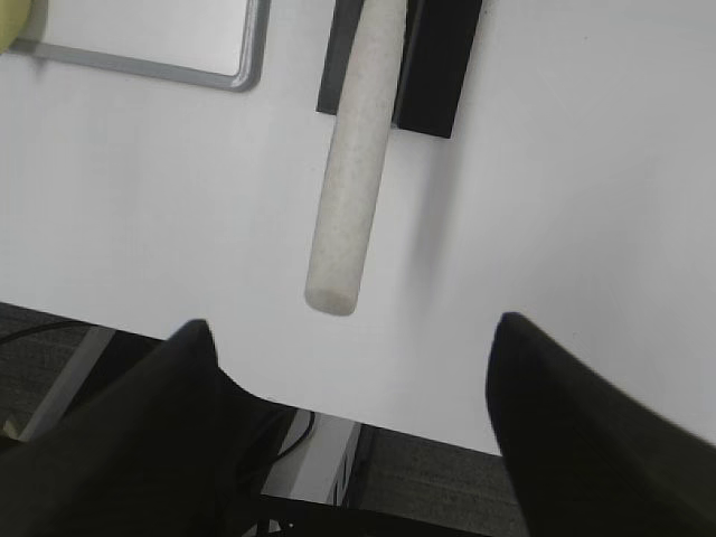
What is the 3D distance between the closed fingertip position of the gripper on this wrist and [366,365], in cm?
22.5

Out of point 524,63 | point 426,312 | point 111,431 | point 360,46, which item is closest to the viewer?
point 111,431

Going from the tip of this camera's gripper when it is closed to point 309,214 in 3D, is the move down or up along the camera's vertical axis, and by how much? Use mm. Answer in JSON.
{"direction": "up", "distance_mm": 45}

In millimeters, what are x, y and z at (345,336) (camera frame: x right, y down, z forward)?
(-9, 55, 339)

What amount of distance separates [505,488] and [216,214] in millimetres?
1073

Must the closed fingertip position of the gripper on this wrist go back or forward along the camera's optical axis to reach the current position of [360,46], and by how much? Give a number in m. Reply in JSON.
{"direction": "forward", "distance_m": 0.053}

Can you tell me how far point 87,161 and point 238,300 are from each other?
0.122 meters

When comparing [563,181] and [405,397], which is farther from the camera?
[405,397]

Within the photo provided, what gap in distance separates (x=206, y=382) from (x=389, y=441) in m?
1.126

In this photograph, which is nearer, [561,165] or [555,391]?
[555,391]

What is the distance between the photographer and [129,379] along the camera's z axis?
0.303ft

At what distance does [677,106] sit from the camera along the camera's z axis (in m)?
0.295

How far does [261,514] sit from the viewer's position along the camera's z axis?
42.0cm

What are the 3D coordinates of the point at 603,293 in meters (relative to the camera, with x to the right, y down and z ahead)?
(0.140, 0.026, 0.318)

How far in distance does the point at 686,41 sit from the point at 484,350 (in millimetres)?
199

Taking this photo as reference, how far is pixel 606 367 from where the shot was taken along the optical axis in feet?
1.074

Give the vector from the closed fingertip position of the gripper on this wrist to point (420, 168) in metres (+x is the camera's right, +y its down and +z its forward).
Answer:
(0.035, -0.071, 0.192)

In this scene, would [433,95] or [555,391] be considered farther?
[433,95]

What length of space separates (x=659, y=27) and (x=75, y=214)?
0.346 metres

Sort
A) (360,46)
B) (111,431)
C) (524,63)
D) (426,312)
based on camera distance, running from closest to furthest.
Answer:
(111,431), (360,46), (524,63), (426,312)

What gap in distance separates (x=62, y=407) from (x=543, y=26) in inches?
27.00

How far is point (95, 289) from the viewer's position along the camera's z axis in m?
0.346

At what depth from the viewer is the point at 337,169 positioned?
176 millimetres

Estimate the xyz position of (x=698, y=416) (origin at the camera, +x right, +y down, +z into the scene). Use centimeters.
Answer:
(20.1, 10.0, 32.8)

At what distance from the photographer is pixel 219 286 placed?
339 millimetres

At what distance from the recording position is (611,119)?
29.9cm

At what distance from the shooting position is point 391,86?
17.6cm
